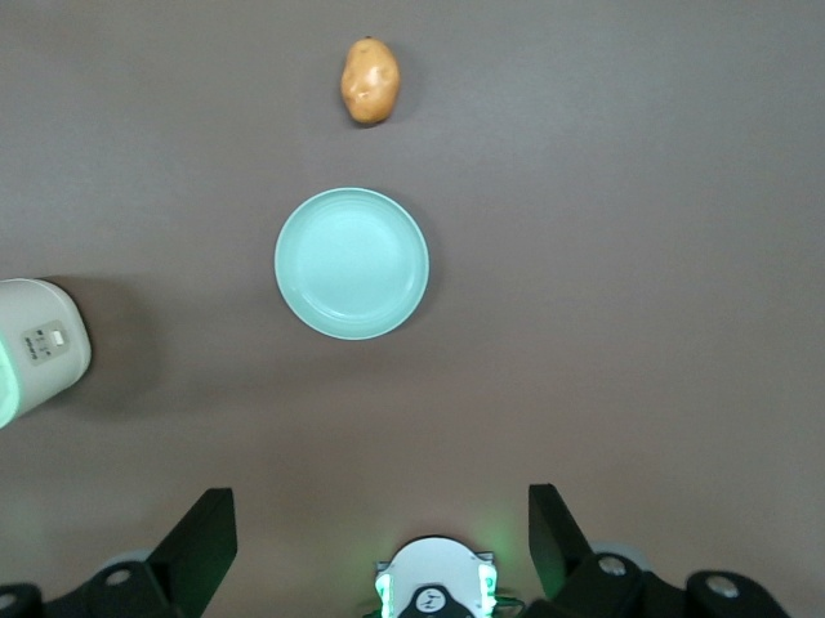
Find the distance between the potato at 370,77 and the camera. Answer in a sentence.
The camera sees the potato at 370,77 at a depth of 55.6 cm.
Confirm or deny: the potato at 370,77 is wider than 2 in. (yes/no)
yes
